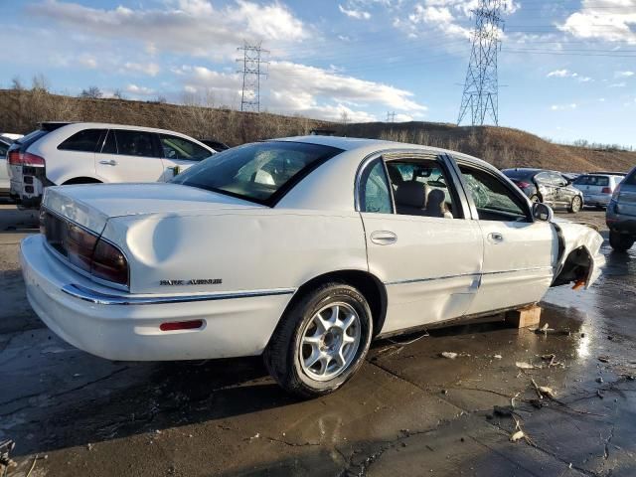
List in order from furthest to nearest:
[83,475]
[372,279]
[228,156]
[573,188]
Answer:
[573,188], [228,156], [372,279], [83,475]

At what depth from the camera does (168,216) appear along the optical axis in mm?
2742

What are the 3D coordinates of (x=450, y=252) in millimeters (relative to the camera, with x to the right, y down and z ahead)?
(961, 104, 3836)

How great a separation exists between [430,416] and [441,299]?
0.95 meters

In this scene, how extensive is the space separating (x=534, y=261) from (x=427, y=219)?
1.47 m

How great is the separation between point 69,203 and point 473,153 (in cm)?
6031

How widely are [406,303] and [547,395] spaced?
3.85ft

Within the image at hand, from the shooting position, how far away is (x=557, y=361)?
4.35 metres

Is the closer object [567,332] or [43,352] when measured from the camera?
[43,352]

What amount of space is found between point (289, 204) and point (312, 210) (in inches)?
5.6

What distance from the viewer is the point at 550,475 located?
9.00 feet

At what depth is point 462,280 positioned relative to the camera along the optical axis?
13.1ft

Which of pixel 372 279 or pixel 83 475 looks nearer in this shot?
pixel 83 475

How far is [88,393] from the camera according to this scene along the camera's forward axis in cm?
325

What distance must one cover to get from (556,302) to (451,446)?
3.92m

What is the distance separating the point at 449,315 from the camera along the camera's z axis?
4.08 meters

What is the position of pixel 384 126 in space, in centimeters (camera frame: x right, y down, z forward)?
(900, -1523, 7212)

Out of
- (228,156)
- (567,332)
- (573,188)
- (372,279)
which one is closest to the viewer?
(372,279)

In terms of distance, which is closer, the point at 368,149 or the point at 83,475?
the point at 83,475

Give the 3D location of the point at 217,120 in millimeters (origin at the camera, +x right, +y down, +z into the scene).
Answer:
(-10453, -12204, 54875)

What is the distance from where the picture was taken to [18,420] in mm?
2896

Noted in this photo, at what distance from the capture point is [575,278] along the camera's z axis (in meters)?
5.58

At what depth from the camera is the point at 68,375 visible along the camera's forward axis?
347cm
